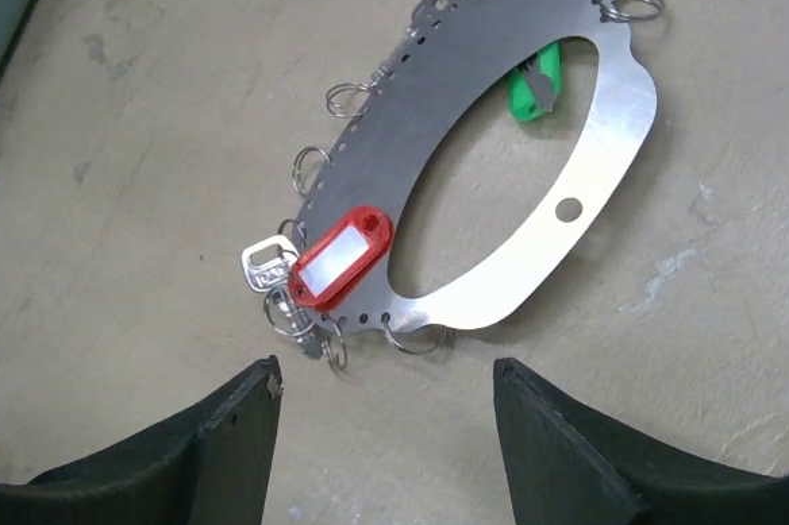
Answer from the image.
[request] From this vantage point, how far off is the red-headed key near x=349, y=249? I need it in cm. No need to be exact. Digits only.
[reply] 23
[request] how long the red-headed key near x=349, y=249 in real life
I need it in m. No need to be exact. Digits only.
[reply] 0.05
